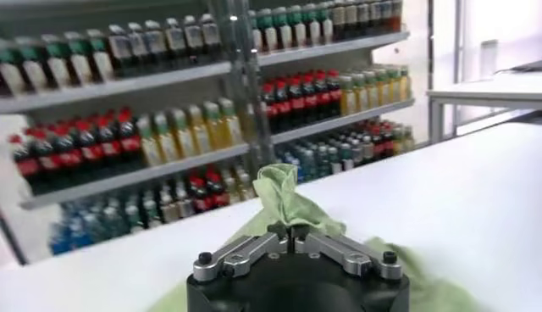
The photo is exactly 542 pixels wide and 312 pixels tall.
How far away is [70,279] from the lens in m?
0.420

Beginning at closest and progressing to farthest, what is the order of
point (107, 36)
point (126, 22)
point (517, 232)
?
point (517, 232)
point (107, 36)
point (126, 22)

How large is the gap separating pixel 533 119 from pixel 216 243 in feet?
11.858

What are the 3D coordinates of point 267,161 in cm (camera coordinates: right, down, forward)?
(-1.7, 0.3, 122.9)

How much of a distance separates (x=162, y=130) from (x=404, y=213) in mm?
990

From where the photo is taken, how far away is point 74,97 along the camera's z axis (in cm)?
100.6

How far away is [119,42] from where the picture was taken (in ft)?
3.436

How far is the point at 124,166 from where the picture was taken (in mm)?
1137

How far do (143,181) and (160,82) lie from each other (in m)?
0.533

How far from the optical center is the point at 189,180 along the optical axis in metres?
1.293

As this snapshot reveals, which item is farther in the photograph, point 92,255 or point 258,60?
point 258,60

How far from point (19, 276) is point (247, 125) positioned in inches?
35.39

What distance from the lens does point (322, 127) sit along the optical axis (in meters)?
1.374

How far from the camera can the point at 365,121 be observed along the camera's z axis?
1.663 m

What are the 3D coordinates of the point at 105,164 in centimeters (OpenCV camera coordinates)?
(-66.2, 1.3, 111.0)

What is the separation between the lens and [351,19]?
1.358 meters

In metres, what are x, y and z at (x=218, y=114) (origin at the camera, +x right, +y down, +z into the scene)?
(-0.231, -0.199, 1.219)

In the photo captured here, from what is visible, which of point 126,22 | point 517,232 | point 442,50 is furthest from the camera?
point 442,50

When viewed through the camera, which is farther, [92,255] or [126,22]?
[126,22]

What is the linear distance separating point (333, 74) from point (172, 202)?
971 millimetres

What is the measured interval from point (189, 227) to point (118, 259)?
0.119 m

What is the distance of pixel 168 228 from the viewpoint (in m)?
0.515

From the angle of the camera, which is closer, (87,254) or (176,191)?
(87,254)
